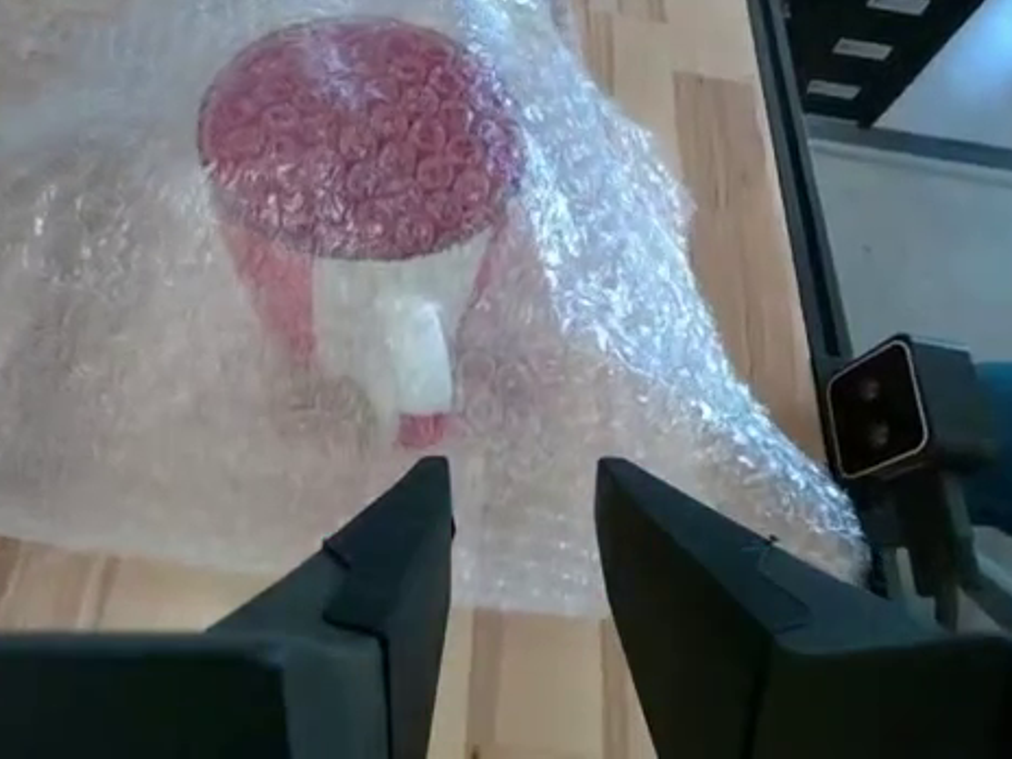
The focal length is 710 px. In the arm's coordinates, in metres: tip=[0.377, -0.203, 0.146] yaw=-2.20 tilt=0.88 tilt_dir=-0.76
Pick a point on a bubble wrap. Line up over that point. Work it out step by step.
Bubble wrap: at (138, 315)
Spot straight below the gripper: (435, 647)
Error right in the picture ≈ -0.118 m
Error up in the picture ≈ 0.118 m
Picture right, in the arm's axes = (cos(yaw), sin(yaw)) = (cos(-2.20), sin(-2.20)) = (-0.589, -0.808)
Picture up, in the arm's axes = (-sin(yaw), cos(yaw)) = (0.808, -0.589)
Move = error right × picture right + error up × picture up = -0.118 × (-0.589, -0.808) + 0.118 × (0.808, -0.589) = (0.165, 0.026) m
Goal = tip + move = (0.377, -0.203) + (0.165, 0.026) = (0.542, -0.177) m
Distance to move = √(0.165² + 0.026²) = 0.167 m
Lined up before moving (within 0.02 m)? 0.167 ≥ 0.02, so no
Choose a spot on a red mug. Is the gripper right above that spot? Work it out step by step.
Red mug: at (360, 149)
Spot straight below the gripper: (435, 647)
Error right in the picture ≈ -0.034 m
Error up in the picture ≈ 0.109 m
Picture right, in the arm's axes = (cos(yaw), sin(yaw)) = (cos(-2.20), sin(-2.20)) = (-0.589, -0.808)
Picture up, in the arm's axes = (-sin(yaw), cos(yaw)) = (0.808, -0.589)
Move = error right × picture right + error up × picture up = -0.034 × (-0.589, -0.808) + 0.109 × (0.808, -0.589) = (0.108, -0.037) m
Goal = tip + move = (0.377, -0.203) + (0.108, -0.037) = (0.485, -0.240) m
Distance to move = √(0.108² + (-0.037)²) = 0.114 m
Lined up (within 0.02 m)? 0.114 ≥ 0.02, so no
